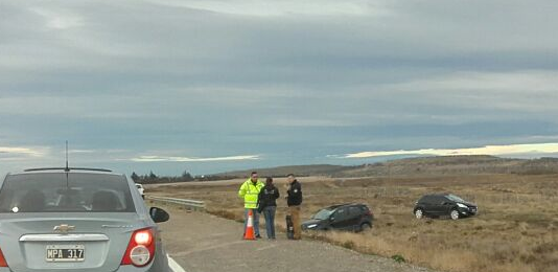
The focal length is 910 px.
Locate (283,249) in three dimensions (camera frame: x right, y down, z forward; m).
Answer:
(0.10, 2.49, 19.88)

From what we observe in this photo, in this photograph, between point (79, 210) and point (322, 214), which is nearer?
point (79, 210)

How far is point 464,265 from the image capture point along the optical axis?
1741 cm

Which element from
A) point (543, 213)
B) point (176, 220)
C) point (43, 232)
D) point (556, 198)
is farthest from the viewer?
point (556, 198)

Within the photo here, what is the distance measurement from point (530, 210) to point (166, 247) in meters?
40.5

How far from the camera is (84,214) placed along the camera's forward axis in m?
8.34

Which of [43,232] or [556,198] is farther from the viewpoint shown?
[556,198]

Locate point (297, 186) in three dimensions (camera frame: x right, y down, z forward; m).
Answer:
(0.48, 1.33, 23.76)

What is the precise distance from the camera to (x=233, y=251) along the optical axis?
775 inches

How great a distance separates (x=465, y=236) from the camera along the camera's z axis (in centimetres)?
3711

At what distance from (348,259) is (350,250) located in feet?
10.9

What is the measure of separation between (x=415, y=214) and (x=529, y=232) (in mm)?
12803

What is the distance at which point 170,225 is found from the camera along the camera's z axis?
33.4 meters

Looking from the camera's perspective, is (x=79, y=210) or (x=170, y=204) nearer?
(x=79, y=210)

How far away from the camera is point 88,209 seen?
8640mm

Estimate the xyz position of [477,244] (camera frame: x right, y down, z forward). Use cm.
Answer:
(708, 387, 3237)

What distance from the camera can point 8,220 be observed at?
812 cm

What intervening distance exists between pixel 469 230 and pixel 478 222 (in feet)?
20.1

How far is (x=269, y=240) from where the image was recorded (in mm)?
23348

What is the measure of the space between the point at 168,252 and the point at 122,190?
11400 mm

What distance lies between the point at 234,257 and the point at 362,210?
22606 millimetres

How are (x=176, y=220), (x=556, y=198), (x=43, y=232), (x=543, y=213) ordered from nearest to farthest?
(x=43, y=232) < (x=176, y=220) < (x=543, y=213) < (x=556, y=198)

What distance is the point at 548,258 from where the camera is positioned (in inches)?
1058
